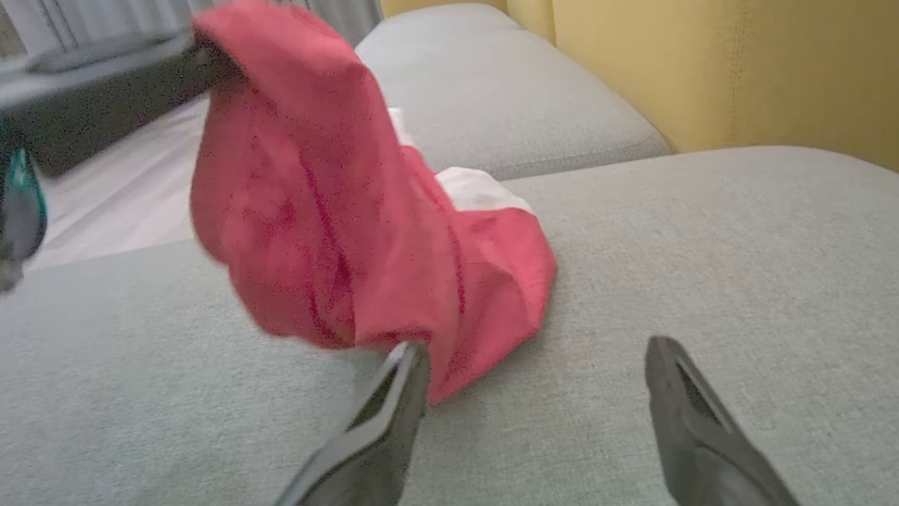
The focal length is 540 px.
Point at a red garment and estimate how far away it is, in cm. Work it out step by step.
Location: (367, 266)
Edge pixels: (210, 99), (495, 362)
Apparent span = sqrt((495 - 210)**2 + (362 - 99)**2) = 388 px
Physical span ~ 14.1 cm
Depth = focal length * physical span / apparent span = 540 * 14.1 / 388 = 19.6 cm
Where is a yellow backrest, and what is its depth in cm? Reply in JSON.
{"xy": [768, 0], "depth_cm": 52.3}
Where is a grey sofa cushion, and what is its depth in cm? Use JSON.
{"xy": [511, 114], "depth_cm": 68.9}
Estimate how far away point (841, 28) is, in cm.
53.2
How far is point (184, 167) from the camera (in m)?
2.036
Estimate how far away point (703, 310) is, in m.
0.266
